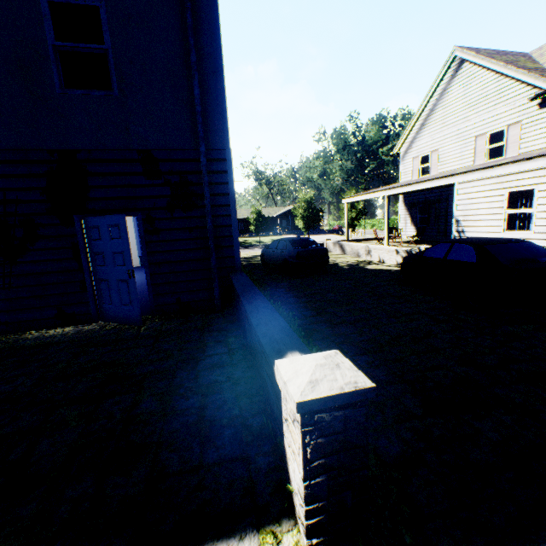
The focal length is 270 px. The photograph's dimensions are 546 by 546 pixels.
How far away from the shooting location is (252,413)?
2742mm

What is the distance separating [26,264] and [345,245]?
16280mm

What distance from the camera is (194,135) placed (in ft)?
18.7

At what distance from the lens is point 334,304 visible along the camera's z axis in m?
7.80

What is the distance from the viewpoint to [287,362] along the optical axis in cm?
172

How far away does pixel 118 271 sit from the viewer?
5406 mm

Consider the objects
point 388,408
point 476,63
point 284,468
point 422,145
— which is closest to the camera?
point 284,468

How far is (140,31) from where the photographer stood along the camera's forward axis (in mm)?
5211

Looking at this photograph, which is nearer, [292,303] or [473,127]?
[292,303]

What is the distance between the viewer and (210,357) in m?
3.99

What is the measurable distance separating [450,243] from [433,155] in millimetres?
14284

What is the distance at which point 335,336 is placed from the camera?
5.62m

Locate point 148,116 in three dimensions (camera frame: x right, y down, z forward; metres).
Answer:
(-2.50, -3.13, 5.46)

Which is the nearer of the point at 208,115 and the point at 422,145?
the point at 208,115

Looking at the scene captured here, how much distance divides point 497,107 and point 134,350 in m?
19.9

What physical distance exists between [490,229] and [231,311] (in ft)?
34.4

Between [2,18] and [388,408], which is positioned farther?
[2,18]

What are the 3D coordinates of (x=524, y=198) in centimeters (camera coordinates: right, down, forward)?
(869, -258, 944)

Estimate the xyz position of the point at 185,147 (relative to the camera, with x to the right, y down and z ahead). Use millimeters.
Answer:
(-1827, -2629, 5703)

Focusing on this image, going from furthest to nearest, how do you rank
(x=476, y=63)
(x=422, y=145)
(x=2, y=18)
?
(x=422, y=145) → (x=476, y=63) → (x=2, y=18)

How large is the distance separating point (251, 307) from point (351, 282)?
24.5 feet

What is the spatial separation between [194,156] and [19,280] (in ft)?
14.0

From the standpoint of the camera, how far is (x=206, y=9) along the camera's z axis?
5.41m
